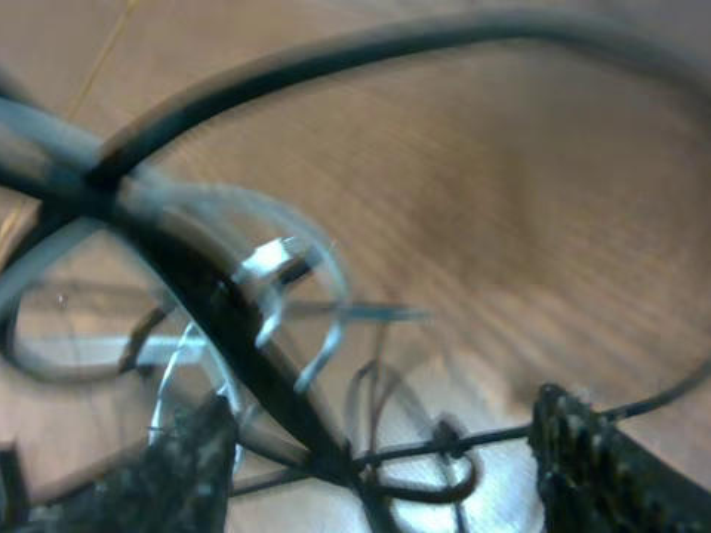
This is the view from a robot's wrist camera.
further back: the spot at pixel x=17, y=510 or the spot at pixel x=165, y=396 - The spot at pixel x=17, y=510.
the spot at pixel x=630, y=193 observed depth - 24.6 centimetres.
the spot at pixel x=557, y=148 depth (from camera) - 27.7 centimetres.
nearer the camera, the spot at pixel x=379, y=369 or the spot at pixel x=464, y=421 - The spot at pixel x=464, y=421.
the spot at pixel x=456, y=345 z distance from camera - 28.1 centimetres.
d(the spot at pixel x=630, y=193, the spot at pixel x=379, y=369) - 17.6 centimetres.
